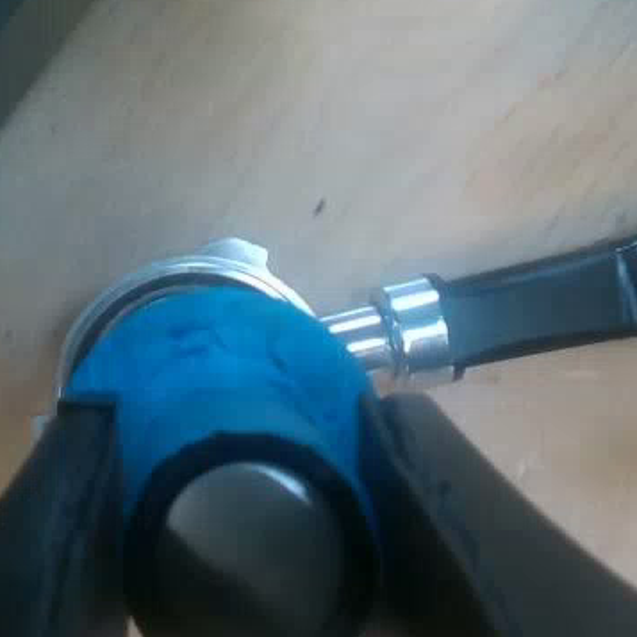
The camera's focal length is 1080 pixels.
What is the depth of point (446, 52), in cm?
28.6
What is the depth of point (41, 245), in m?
0.262
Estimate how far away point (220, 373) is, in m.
0.131
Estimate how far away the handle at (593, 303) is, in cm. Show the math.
True size: about 2.2 cm
Opposite edges: (582, 248), (600, 339)
Size in the image = sqrt((600 - 582)^2 + (339 - 248)^2) = 93 px
Depth = focal length * true size / size in the image = 1080 * 2.2 / 93 = 25.5 cm
